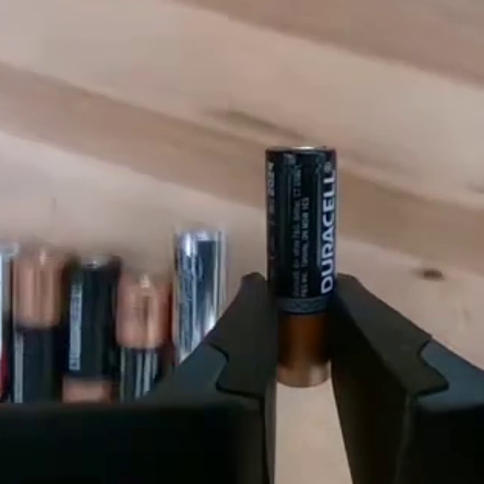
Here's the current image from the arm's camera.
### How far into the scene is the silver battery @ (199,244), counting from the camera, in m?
0.123 m.

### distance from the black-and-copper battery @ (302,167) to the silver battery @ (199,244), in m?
0.039 m.

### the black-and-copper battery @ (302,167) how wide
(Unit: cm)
1.3 cm.

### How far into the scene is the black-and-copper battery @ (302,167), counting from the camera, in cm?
9.5 cm.

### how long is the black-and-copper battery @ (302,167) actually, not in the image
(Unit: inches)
1.9 in.

